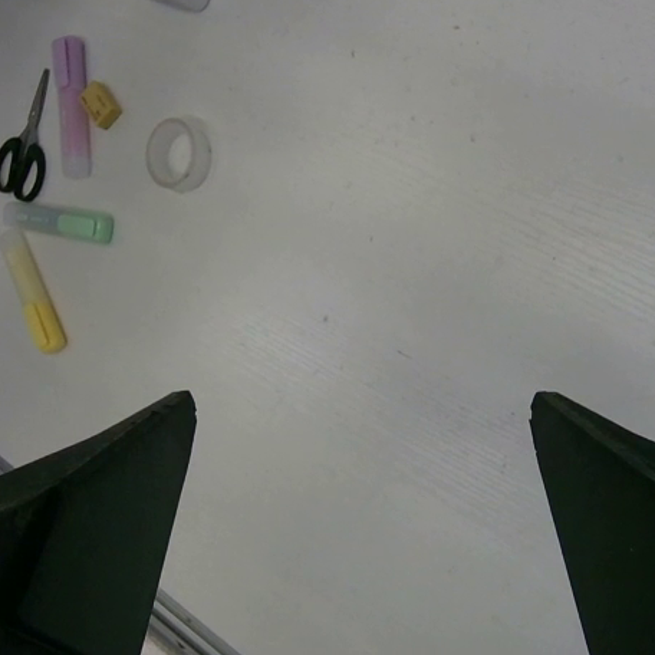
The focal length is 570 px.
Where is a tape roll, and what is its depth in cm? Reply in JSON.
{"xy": [180, 155], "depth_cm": 44.6}
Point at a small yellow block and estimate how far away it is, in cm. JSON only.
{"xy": [96, 98], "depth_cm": 45.9}
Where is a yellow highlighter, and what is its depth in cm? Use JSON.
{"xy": [39, 313], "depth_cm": 48.5}
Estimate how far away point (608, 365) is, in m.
0.338
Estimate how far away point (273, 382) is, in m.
0.419
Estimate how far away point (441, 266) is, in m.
0.373
